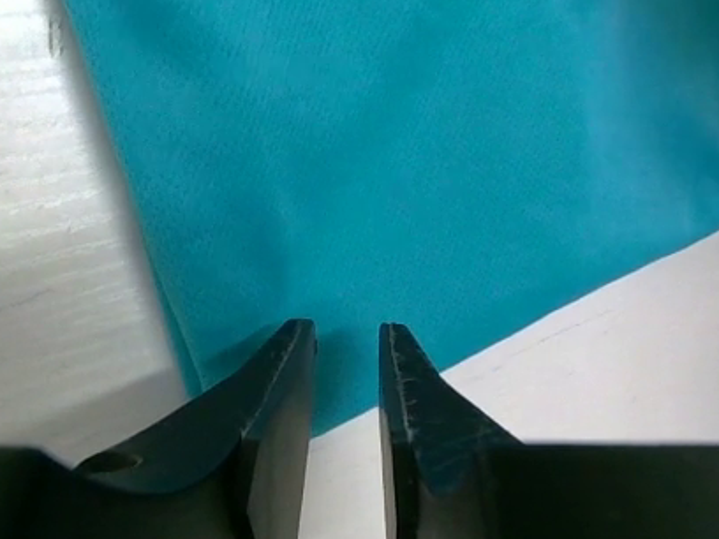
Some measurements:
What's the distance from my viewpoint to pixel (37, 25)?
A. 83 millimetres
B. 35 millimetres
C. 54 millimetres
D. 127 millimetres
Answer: D.
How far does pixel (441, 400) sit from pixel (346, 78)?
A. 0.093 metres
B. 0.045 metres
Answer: A.
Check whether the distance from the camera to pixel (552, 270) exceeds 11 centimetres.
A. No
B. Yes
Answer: B.
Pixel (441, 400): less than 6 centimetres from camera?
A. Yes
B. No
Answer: B.
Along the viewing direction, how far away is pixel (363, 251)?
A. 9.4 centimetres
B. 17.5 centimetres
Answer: B.
